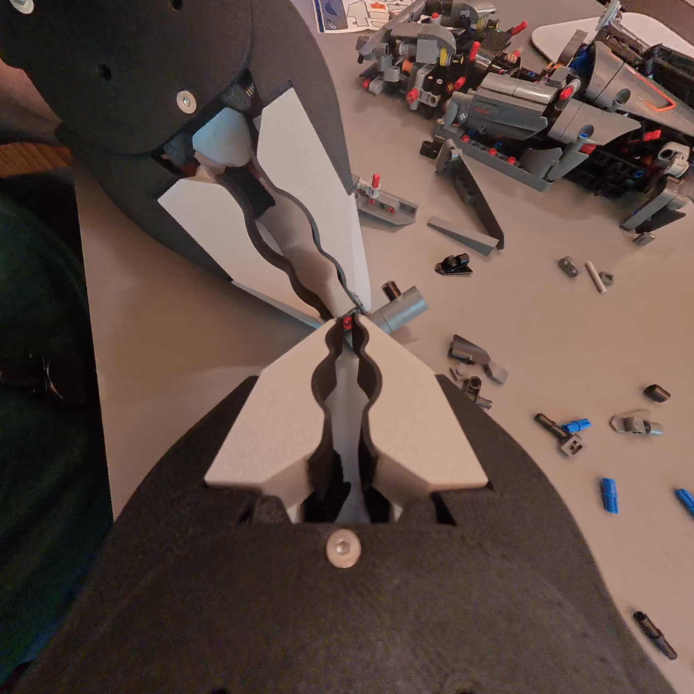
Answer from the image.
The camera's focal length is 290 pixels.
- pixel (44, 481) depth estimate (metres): 0.136
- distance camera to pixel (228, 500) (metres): 0.060
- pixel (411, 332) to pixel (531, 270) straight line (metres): 0.100
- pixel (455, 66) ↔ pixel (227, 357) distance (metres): 0.271
